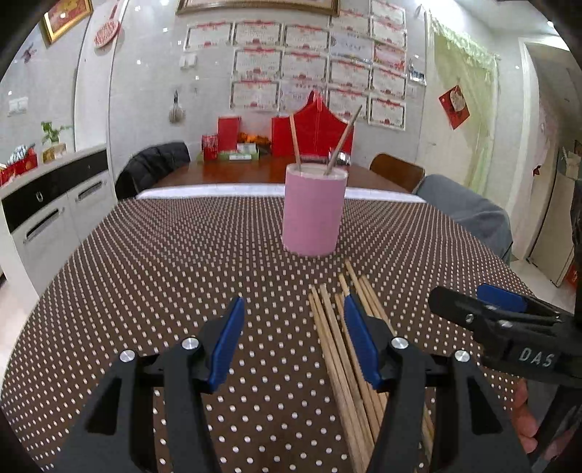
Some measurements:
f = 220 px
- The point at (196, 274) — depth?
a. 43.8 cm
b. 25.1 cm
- b
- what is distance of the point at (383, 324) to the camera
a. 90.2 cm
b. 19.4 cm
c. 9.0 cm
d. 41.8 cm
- c
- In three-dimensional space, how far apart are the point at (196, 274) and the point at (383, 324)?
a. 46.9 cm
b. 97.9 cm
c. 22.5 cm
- c
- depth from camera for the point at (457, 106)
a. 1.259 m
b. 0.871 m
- a
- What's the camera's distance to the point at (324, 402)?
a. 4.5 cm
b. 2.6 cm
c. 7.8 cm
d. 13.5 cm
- d
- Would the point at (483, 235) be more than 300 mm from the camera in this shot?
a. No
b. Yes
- b
